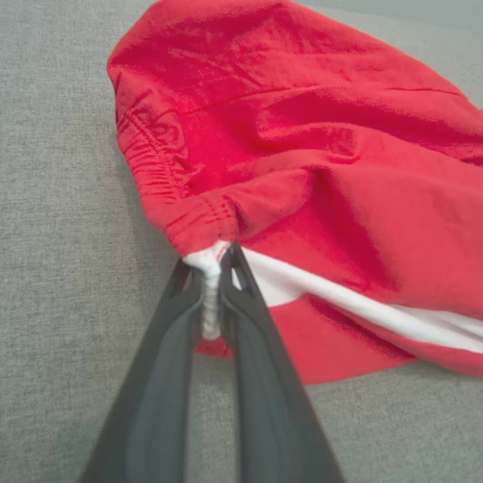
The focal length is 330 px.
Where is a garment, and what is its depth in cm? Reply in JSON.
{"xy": [310, 151], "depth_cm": 15.0}
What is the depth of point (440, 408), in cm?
16.4
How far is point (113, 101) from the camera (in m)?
0.204
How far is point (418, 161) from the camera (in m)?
0.161
